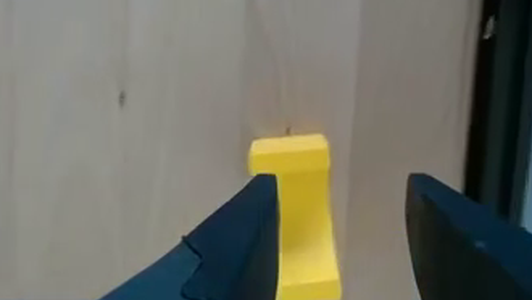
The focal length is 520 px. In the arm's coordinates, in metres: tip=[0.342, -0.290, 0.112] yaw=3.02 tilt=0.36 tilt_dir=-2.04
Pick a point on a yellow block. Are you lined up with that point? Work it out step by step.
Yellow block: pixel (299, 178)
Where the gripper would land: (283, 156)
Gap right in the image ≈ 0.006 m
Gap up in the image ≈ -0.009 m
Image right, in the arm's axes = (cos(yaw), sin(yaw)) = (cos(3.02), sin(3.02)) = (-0.993, 0.121)
Image up, in the arm's axes = (-sin(yaw), cos(yaw)) = (-0.121, -0.993)
Move = gap right × image right + gap up × image up = 0.006 × (-0.993, 0.121) + (-0.009) × (-0.121, -0.993) = (-0.005, 0.010) m
New position = tip + move = (0.342, -0.290) + (-0.005, 0.010) = (0.337, -0.280) m
Distance to move = √((-0.005)² + 0.010²) = 0.011 m
Lined up (within 0.02 m)? 0.011 < 0.02, so yes
